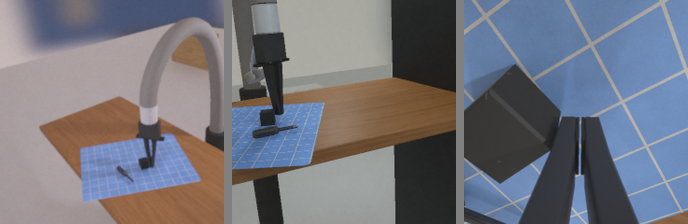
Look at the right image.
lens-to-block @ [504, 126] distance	2.9 inches
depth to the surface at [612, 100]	4.1 inches
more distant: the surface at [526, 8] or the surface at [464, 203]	the surface at [464, 203]
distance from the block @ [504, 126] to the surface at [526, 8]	1.9 inches
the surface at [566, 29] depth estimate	3.5 inches
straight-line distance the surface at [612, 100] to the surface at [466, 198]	4.7 inches
